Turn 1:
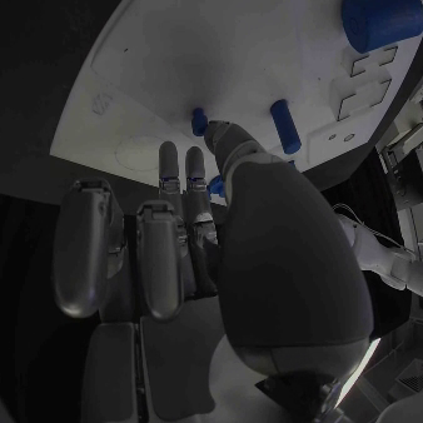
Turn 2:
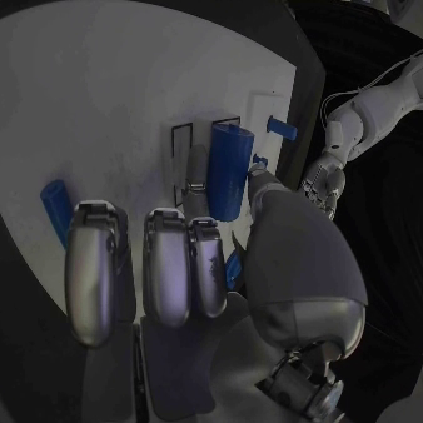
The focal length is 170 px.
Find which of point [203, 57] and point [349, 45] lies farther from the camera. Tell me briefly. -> Point [349, 45] sits farther back.
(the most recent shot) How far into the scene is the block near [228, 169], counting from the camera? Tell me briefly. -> Roughly 12.6 centimetres from the viewpoint.
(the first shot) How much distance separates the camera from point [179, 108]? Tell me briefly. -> Its depth is about 11.3 centimetres.
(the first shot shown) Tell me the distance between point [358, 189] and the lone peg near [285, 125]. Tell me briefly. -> Roughly 147.3 centimetres.
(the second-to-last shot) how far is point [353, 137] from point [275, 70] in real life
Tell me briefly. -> Looks like 24.3 centimetres.
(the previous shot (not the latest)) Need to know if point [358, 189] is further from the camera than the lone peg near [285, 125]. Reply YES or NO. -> YES
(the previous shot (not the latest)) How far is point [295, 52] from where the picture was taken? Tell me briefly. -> Depth: 8.3 centimetres.
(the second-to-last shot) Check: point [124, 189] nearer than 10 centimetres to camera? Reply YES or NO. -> NO
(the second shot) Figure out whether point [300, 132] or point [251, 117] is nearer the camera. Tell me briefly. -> Pretty sure it's point [251, 117].
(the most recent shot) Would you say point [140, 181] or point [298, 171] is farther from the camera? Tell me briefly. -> Point [298, 171] is deeper.
